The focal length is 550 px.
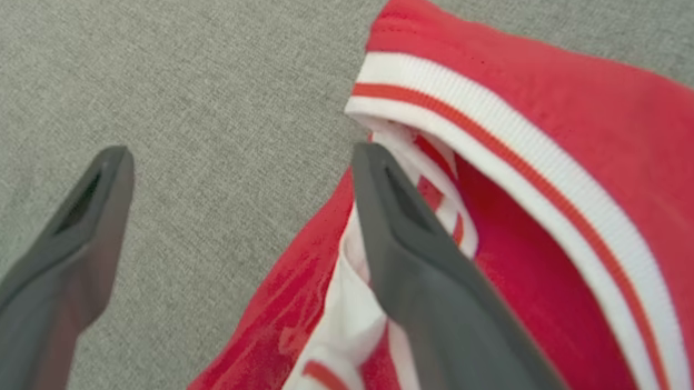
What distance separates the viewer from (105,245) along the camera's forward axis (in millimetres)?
86

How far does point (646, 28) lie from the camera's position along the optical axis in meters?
0.20

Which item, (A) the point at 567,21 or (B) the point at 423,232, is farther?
(A) the point at 567,21

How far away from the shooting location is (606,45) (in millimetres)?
202

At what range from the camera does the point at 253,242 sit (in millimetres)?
200

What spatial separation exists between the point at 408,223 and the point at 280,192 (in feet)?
0.39

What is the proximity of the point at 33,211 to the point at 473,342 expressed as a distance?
0.22 metres

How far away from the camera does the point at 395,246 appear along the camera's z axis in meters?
0.09

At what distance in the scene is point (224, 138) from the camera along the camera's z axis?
216 millimetres

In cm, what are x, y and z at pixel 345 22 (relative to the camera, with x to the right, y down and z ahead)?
(0.0, -7.0, 22.4)

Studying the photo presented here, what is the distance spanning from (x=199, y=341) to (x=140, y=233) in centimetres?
4.9

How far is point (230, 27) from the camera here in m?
0.23

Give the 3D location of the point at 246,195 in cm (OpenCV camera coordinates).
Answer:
(-3.8, 0.0, 20.7)

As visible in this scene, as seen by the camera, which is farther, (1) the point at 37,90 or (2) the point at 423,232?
(1) the point at 37,90

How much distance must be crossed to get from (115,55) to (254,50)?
2.90 inches

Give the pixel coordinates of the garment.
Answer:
(678,218)

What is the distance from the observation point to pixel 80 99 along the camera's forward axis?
240mm

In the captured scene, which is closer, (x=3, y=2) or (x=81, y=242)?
(x=81, y=242)
